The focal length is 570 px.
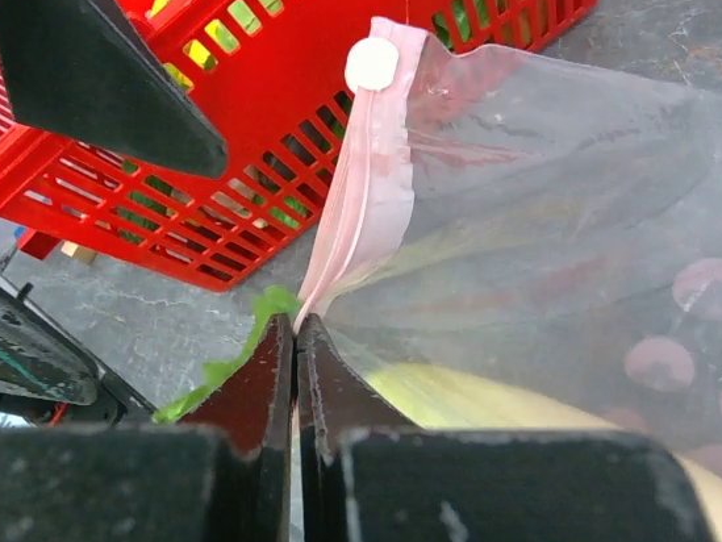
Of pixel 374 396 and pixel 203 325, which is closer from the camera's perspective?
pixel 374 396

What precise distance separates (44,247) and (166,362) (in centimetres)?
26.9

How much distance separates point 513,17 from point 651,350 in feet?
0.765

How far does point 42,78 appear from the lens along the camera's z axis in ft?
0.553

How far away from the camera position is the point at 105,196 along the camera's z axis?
1.083 ft

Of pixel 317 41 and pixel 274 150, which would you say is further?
pixel 274 150

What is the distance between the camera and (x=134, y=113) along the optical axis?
172 millimetres

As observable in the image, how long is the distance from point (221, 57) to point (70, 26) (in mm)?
152

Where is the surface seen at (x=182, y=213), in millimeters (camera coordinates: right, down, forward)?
(-123, -39, 378)

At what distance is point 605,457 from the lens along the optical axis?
35mm

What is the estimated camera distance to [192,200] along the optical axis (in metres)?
0.375

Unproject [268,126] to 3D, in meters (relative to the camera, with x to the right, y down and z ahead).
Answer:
(-0.059, -0.092, 0.358)

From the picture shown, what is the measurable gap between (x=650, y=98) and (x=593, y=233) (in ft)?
0.326

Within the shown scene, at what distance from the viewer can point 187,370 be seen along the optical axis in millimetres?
476

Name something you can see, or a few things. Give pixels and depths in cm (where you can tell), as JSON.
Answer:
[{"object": "zip-top bag", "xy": [602, 180], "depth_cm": 38.7}, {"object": "zipper", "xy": [355, 194]}]

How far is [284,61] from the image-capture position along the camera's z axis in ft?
1.066

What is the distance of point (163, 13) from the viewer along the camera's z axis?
0.865 feet
